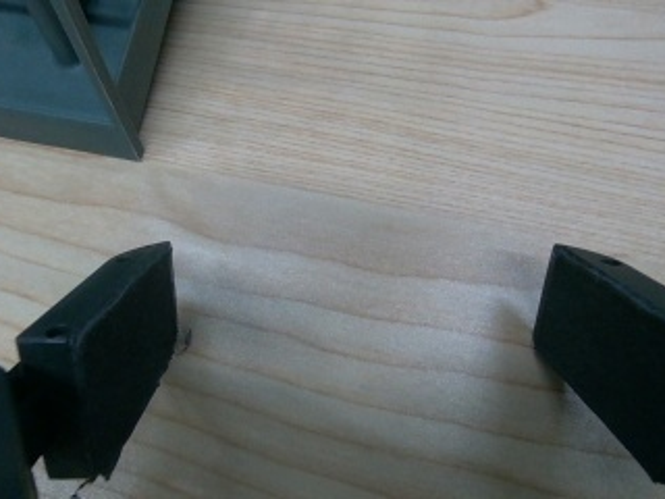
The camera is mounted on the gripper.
What's the z-distance of the spot at pixel (395,271) from the camera? In m, please. Round it. Tell me briefly. Answer: 0.11 metres, roughly.
If I'm looking through this camera, how far away is the basket? In m, please. Round it. Tell me briefly. Answer: Approximately 0.11 metres.
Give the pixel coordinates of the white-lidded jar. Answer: I don't see the white-lidded jar anywhere in the frame.
